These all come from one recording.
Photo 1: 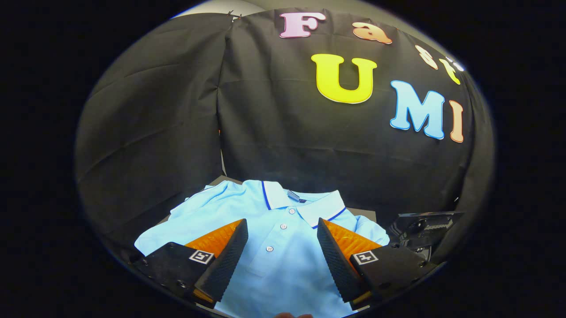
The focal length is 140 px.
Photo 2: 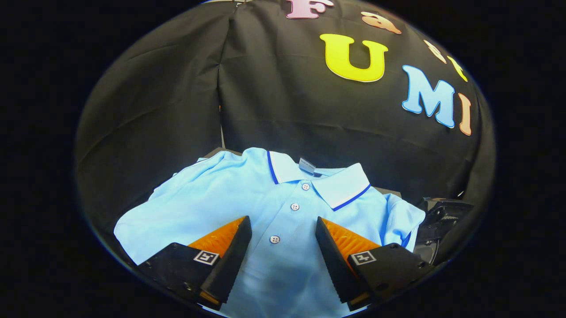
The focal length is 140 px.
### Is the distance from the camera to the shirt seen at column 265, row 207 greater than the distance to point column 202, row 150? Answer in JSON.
{"answer": false}

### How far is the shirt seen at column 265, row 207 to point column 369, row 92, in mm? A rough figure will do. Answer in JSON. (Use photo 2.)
{"answer_mm": 661}

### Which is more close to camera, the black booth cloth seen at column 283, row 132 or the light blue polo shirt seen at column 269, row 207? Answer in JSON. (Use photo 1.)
{"answer": "light blue polo shirt"}

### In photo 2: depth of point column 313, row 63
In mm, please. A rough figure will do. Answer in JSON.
{"answer_mm": 470}

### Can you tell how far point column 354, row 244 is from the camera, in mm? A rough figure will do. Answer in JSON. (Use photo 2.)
{"answer_mm": 81}

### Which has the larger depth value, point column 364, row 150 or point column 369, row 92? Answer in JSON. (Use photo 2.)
{"answer": "point column 364, row 150"}

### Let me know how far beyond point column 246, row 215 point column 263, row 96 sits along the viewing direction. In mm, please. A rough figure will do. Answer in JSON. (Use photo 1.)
{"answer_mm": 412}

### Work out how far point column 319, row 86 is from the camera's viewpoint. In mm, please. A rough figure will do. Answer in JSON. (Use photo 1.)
{"answer_mm": 573}

